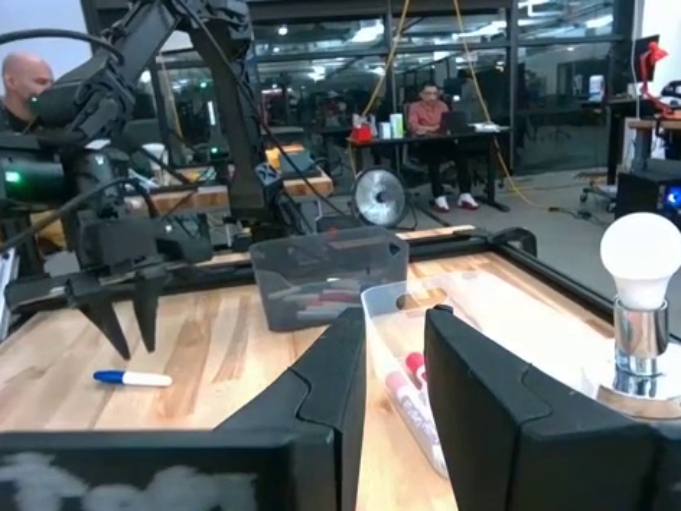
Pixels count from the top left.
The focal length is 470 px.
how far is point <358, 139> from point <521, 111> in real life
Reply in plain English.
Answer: The distance of point <521, 111> from point <358, 139> is about 174.6 centimeters.
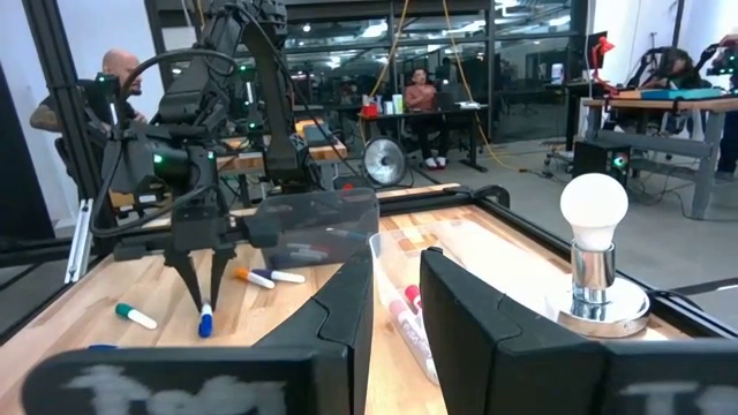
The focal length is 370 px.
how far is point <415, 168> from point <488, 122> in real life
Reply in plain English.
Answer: The distance of point <488, 122> from point <415, 168> is about 108.5 centimeters.
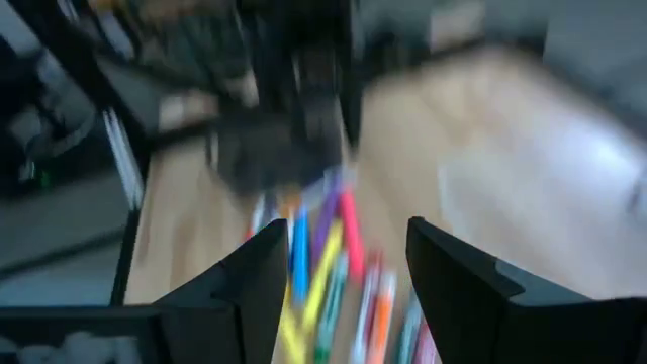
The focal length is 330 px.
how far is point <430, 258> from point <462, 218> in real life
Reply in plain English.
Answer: The distance of point <462, 218> from point <430, 258> is about 35.4 centimeters.
